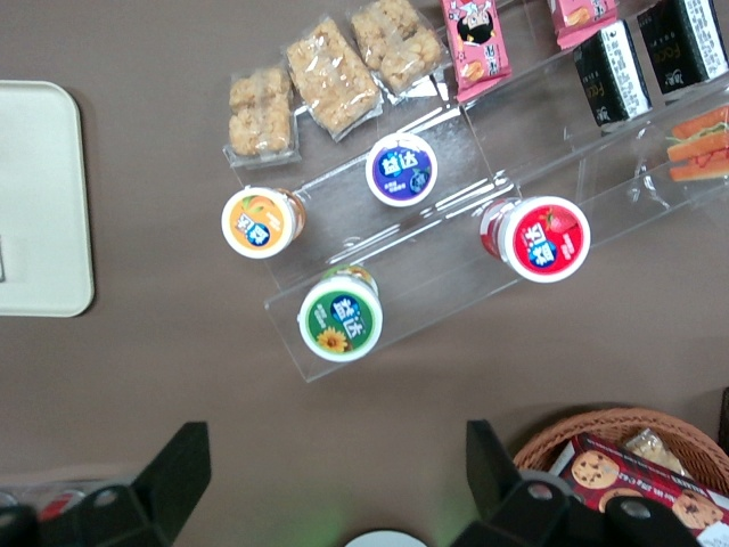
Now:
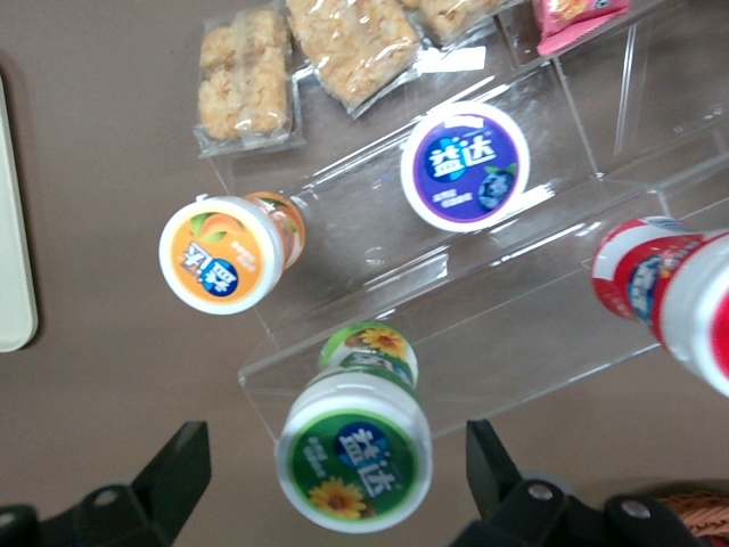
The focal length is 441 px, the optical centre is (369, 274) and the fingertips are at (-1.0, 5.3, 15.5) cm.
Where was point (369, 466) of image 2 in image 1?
[349, 320]
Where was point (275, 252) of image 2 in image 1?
[291, 220]
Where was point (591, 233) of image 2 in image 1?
[479, 209]
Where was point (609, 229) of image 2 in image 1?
[489, 206]
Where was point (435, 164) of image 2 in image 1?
[385, 167]
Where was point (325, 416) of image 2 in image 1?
[325, 293]
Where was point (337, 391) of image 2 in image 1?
[332, 281]
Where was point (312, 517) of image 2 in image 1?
[318, 353]
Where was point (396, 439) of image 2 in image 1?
[363, 304]
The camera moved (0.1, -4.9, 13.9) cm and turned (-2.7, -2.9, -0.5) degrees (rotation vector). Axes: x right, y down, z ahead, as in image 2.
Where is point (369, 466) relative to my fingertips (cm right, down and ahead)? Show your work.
Match in image 1: (349, 320)
Lens distortion: small
Corrected for the turn = (349, 320) rotated by (2.7, 2.9, 0.5) degrees = (371, 299)
Shift in y = 299 − 466 = -167 px
Pixels from centre = 299 − 274 = 25 px
Depth = (focal length × move down − pixels from centre × move ahead) / shift = (441 × (-4.9) − 25 × 13.9) / (-167) = (-2160.9 − 347.5) / (-167) = -2508.4 / (-167) = 15.0 cm
Right of the camera = (x − centre x) × depth / focal length = (369 − 369) × 15.0 / 441 = 0.0 cm
Down from the camera = (y − centre y) × depth / focal length = (466 − 274) × 15.0 / 441 = 6.5 cm
Offset = (right, down, depth) − fingertips = (0.0, 6.5, 15.0) − (-1.0, 5.3, 15.5) = (1.0, 1.2, -0.5) cm
If I closed now, would that point be between the fingertips? maybe
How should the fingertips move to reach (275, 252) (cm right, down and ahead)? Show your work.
Match in image 1: (291, 220)
Lens distortion: small
Corrected for the turn = (291, 220) rotated by (2.7, 2.9, 0.5) degrees = (314, 199)
Shift in y = 199 − 252 = -53 px
Pixels from centre = 199 − 274 = -75 px
Depth = (focal length × move down − pixels from centre × move ahead) / shift = (441 × (-4.9) − (-75) × 13.9) / (-53) = (-2160.9 − (-1042.5)) / (-53) = -1118.4 / (-53) = 21.1 cm
Right of the camera = (x − centre x) × depth / focal length = (275 − 369) × 21.1 / 441 = -4.5 cm
Down from the camera = (y − centre y) × depth / focal length = (252 − 274) × 21.1 / 441 = -1.1 cm
Offset = (right, down, depth) − fingertips = (-4.5, -1.1, 21.1) − (-1.0, 5.3, 15.5) = (-3.5, -6.4, 5.6) cm
If I closed now, would that point be between the fingertips? no
